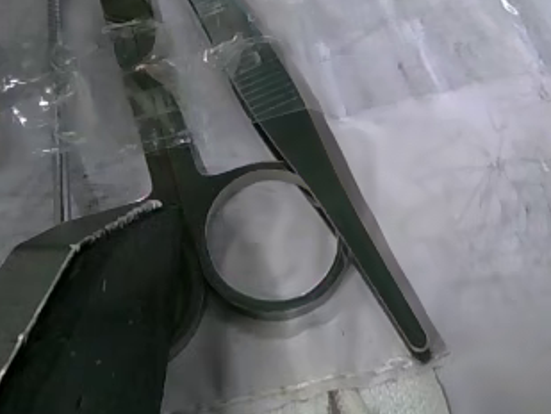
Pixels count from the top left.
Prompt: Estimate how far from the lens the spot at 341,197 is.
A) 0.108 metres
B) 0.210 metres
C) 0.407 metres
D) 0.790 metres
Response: A

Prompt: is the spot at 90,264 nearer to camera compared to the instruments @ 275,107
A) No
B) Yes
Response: B

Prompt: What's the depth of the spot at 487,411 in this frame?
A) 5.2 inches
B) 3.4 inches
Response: B

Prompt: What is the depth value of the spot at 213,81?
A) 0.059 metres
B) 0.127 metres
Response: B

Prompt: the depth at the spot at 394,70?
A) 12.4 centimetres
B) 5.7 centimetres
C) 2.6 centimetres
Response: A

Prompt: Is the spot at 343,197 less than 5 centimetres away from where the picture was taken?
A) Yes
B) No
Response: B

